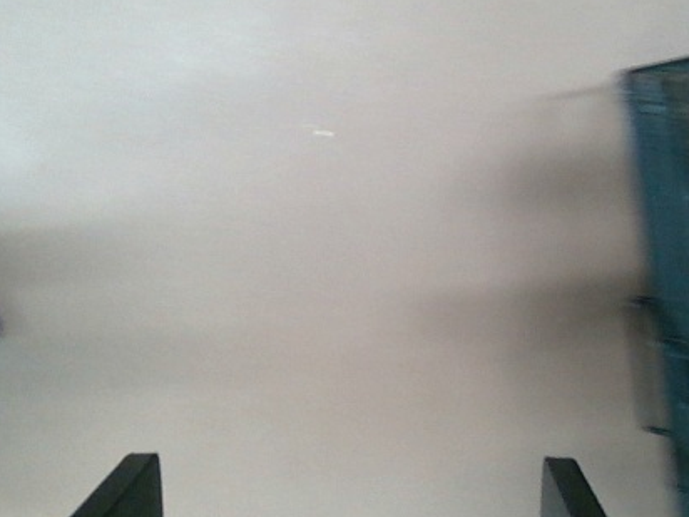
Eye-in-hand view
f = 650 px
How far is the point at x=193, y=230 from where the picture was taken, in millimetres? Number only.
424
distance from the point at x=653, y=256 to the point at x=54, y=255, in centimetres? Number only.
37.8
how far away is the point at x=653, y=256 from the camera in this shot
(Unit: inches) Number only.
13.6
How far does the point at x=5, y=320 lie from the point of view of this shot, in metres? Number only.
0.467
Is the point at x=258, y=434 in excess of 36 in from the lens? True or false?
False.
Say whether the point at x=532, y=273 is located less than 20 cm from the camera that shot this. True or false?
False.
